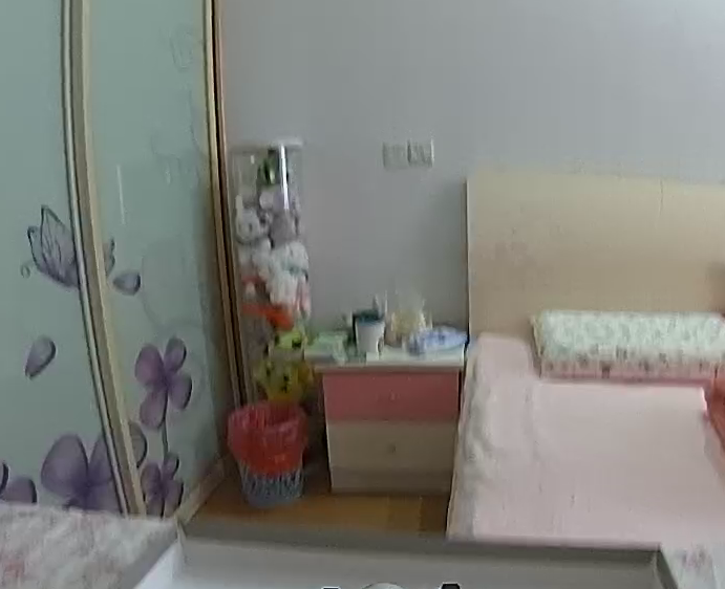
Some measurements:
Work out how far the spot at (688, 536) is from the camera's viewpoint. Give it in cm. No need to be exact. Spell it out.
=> Ninety-three centimetres.
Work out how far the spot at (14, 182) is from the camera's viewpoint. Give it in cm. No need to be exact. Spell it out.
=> One hundred thirty-one centimetres.
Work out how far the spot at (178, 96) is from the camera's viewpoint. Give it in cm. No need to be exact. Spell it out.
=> Two hundred five centimetres.
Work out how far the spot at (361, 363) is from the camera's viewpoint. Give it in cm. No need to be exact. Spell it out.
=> Two hundred one centimetres.
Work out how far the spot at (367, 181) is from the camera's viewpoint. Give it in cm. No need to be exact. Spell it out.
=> Two hundred twenty-eight centimetres.
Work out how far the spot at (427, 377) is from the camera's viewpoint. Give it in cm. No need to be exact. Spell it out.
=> One hundred ninety-seven centimetres.
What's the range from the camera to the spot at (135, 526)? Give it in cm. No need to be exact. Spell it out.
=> Forty-eight centimetres.
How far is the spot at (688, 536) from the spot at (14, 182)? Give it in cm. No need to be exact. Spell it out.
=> One hundred fifty-three centimetres.
